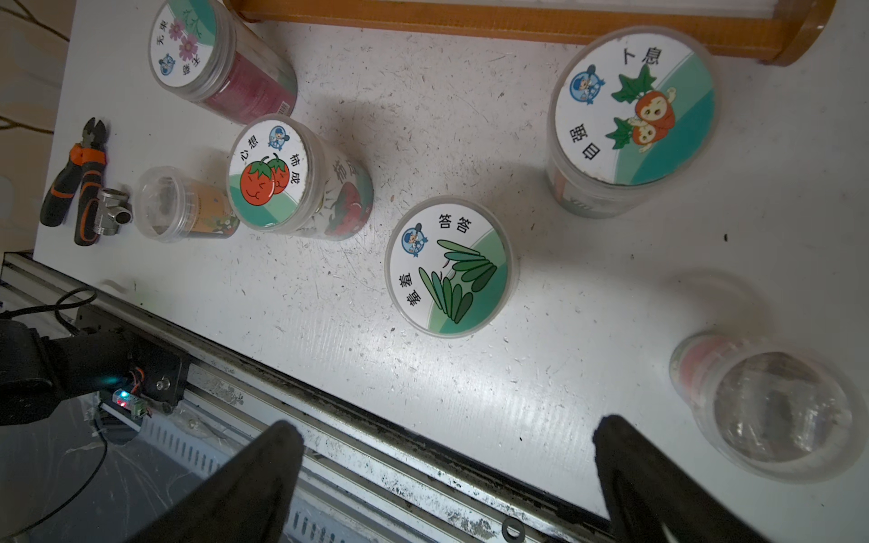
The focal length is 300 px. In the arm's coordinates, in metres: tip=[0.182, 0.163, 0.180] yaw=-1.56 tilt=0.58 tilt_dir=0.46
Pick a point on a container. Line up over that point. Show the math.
Container: at (635, 106)
Going straight down, the gripper lands at: (496, 340)
Error right in the picture ≈ 0.080 m
Error up in the picture ≈ 0.134 m
Picture right, in the arm's axes = (cos(yaw), sin(yaw)) = (cos(-1.56), sin(-1.56)) = (0.011, -1.000)
Picture up, in the arm's axes = (-sin(yaw), cos(yaw)) = (1.000, 0.011)
Move = error right · picture right + error up · picture up = 0.080 · (0.011, -1.000) + 0.134 · (1.000, 0.011) = (0.135, -0.079) m
New position = tip + move = (0.182, 0.163) + (0.135, -0.079) = (0.317, 0.084) m
Length of the move = √(0.135² + (-0.079)²) = 0.156 m
Lined up already (within 0.02 m)? 0.156 ≥ 0.02, so no
